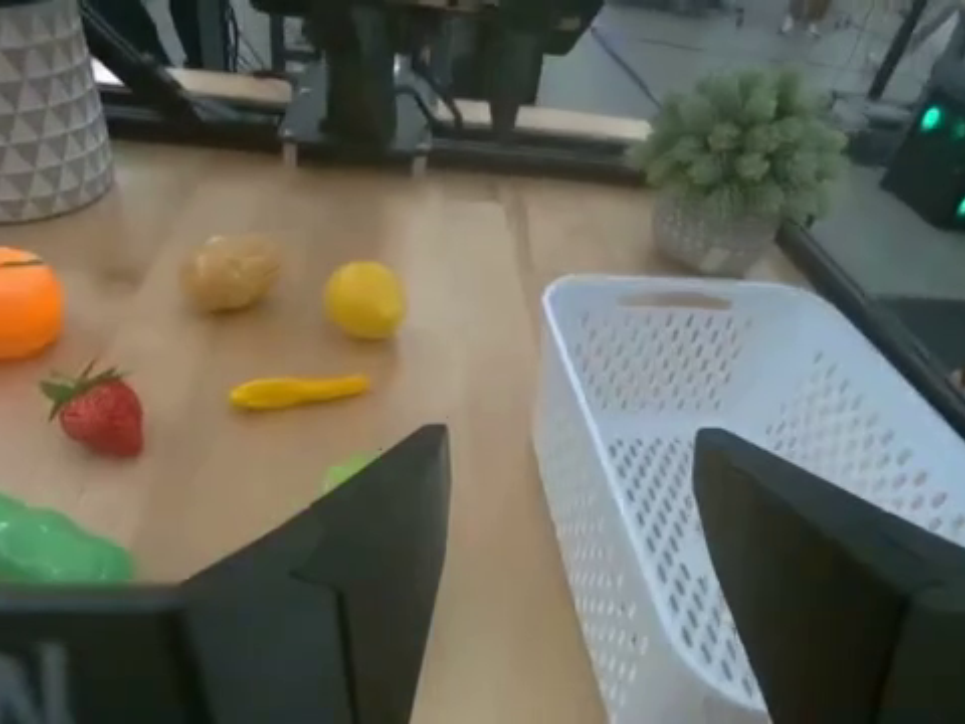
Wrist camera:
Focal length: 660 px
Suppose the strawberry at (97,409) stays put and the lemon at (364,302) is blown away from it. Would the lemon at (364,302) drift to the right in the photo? Yes
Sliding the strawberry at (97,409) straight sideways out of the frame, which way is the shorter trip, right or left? Left
